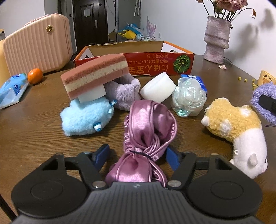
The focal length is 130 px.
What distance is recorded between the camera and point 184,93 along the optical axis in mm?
193

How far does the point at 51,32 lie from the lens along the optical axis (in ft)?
1.028

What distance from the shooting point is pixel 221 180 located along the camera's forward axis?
0.176 ft

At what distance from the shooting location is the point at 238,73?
449 millimetres

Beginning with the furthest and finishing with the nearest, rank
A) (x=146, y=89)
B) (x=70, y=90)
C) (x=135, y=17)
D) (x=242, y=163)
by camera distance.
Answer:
(x=135, y=17) → (x=146, y=89) → (x=70, y=90) → (x=242, y=163)

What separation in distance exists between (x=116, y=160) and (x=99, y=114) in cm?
6.7

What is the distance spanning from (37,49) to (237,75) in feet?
2.728

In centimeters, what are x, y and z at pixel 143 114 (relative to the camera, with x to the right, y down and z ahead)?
(0.6, -0.1, 12.5)

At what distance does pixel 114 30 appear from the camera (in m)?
3.554

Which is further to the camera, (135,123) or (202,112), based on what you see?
(202,112)

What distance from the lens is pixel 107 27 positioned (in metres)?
3.702

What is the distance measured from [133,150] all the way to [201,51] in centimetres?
110.8

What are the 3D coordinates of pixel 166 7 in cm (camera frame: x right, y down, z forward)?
(37.7, -139.7, 120.5)

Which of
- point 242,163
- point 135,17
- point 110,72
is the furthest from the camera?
point 135,17

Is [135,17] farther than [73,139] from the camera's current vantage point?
Yes

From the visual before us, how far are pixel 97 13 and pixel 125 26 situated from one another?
6.786 ft

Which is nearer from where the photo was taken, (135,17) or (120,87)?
(120,87)

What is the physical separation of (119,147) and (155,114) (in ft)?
0.246

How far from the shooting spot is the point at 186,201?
0.148 feet

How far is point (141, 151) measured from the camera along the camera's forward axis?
0.403 ft

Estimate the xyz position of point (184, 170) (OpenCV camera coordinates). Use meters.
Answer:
(0.030, 0.036, 0.074)

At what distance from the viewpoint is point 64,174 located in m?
0.060

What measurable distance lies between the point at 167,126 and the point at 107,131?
3.97 inches
